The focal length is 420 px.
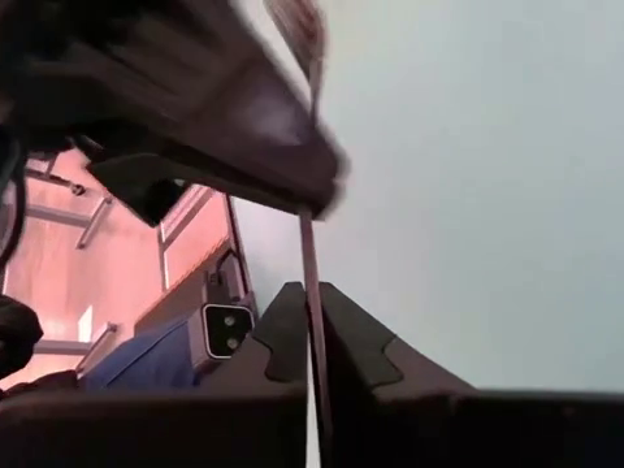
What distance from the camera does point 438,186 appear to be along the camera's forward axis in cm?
24.7

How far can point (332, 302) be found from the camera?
0.090 metres

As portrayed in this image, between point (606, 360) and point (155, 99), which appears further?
point (606, 360)

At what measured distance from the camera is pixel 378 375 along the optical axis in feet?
0.208

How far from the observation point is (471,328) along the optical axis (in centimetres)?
22.0

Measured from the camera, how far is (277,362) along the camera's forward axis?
64 millimetres

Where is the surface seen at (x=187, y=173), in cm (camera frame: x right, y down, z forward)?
(-3.4, -1.7, 11.2)

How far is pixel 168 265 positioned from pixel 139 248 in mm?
469

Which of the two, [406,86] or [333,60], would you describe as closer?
[406,86]

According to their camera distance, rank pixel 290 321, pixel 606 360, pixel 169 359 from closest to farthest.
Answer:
1. pixel 290 321
2. pixel 606 360
3. pixel 169 359

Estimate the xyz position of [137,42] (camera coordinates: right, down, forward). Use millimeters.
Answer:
(-43, -47, 99)

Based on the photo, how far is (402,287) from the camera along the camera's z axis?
9.98 inches

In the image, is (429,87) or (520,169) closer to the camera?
(520,169)

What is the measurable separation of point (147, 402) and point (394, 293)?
0.760ft

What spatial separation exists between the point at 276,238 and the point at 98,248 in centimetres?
334.5

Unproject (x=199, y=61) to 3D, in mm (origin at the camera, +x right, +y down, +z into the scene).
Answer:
(-28, -42, 101)

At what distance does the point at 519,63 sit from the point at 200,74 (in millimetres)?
190

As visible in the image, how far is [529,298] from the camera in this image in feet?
0.669

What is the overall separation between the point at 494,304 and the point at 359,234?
0.096 metres

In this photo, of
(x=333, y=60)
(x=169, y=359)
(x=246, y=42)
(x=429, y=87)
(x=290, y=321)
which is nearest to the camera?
(x=290, y=321)

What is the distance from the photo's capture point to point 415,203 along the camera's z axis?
0.842 feet

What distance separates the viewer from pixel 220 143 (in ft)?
0.330

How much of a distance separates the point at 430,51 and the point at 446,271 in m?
0.137
